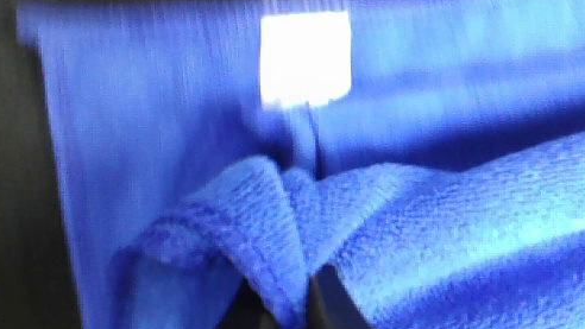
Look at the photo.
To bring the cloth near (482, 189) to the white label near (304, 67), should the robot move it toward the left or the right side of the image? left
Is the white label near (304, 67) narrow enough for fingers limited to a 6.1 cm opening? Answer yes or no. yes
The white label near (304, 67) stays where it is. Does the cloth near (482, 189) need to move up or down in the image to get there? up
